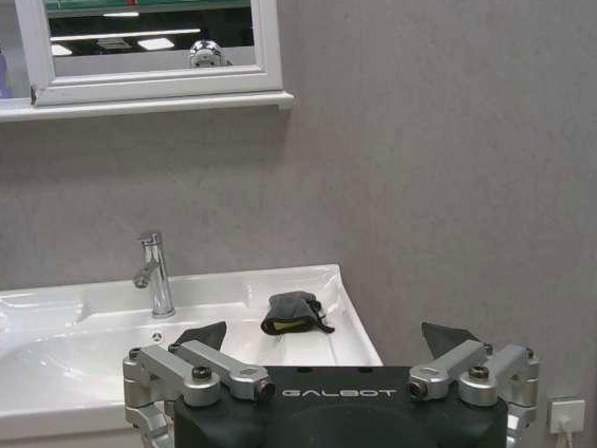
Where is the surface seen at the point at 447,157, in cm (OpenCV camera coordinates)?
(34.6, -15.3, 95.5)

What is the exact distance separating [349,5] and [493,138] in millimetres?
444

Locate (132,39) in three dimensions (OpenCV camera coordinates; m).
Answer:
(-0.324, -0.360, 0.815)

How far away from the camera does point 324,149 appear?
94.1 centimetres

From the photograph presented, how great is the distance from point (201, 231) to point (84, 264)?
28.2cm

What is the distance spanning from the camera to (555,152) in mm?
964

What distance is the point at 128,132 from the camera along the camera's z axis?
35.98 inches

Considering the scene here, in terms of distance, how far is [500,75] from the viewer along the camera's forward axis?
93.4cm

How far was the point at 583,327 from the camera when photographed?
103.1 centimetres

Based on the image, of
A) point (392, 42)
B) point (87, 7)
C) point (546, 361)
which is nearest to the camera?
point (87, 7)

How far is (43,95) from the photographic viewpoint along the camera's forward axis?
78.7 cm

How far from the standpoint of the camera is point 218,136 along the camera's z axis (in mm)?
924

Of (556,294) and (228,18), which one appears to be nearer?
(228,18)

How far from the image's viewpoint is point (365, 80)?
3.027 feet

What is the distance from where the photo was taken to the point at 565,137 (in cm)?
96.0

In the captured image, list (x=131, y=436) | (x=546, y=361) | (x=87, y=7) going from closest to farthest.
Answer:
(x=131, y=436), (x=87, y=7), (x=546, y=361)

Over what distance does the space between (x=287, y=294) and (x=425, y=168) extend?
430mm

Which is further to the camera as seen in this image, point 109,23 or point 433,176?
point 433,176

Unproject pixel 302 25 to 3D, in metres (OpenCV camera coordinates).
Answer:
(0.009, -0.428, 0.899)

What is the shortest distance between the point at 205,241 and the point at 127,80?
371 mm

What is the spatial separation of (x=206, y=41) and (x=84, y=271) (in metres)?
0.58

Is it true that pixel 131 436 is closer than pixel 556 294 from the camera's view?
Yes

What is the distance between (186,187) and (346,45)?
47.2 cm
